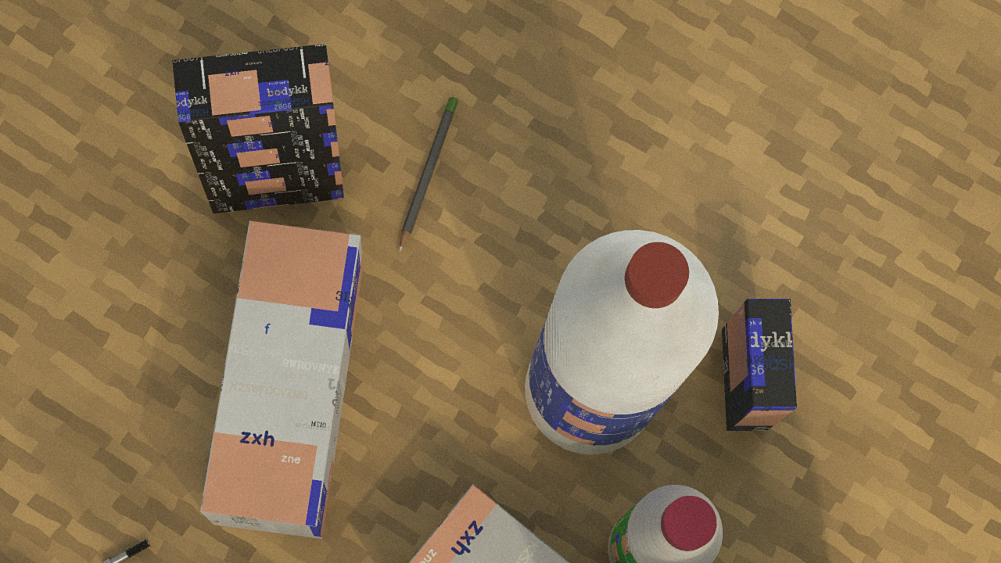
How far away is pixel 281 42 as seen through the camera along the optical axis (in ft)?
3.831

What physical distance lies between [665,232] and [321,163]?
24.6cm

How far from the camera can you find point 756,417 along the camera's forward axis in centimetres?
106.8

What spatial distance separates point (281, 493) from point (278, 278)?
0.135 meters

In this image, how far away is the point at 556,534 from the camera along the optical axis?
1093 mm

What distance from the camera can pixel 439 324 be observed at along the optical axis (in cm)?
112.4

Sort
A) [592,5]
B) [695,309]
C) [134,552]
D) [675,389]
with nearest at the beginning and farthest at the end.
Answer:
[695,309] < [675,389] < [134,552] < [592,5]

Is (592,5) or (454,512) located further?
(592,5)

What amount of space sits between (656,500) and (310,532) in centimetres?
22.7

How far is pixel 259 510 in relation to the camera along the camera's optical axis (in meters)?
1.010

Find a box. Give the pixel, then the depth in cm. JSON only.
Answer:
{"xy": [284, 380], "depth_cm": 103.1}

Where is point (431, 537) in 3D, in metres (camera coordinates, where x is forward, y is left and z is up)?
(1.025, 0.043, -0.157)

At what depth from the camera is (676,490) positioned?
0.980 metres

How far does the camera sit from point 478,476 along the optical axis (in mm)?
1099

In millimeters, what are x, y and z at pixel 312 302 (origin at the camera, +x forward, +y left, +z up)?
(1044, 118, -13)

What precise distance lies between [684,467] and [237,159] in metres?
0.357

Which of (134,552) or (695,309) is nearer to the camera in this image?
(695,309)

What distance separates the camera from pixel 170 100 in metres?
1.152
